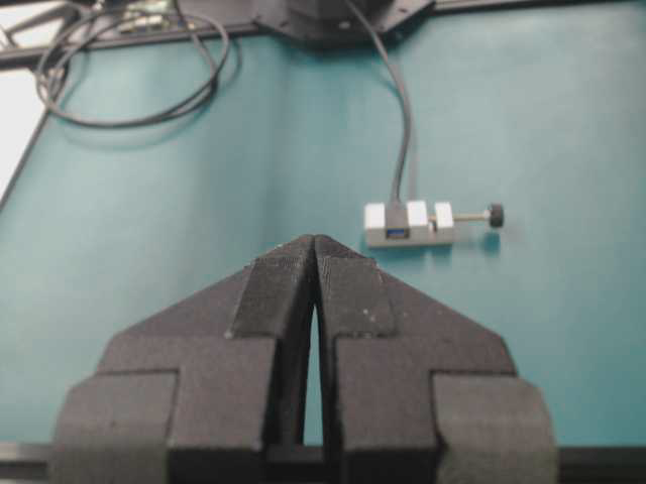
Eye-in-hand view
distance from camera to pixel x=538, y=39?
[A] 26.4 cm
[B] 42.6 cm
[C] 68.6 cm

[C] 68.6 cm

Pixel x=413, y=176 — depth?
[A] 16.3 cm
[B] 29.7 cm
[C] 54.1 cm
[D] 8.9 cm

[C] 54.1 cm

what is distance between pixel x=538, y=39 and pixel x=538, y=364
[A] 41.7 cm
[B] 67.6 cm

[A] 41.7 cm

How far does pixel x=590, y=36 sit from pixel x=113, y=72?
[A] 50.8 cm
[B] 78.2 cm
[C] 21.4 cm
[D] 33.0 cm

[A] 50.8 cm

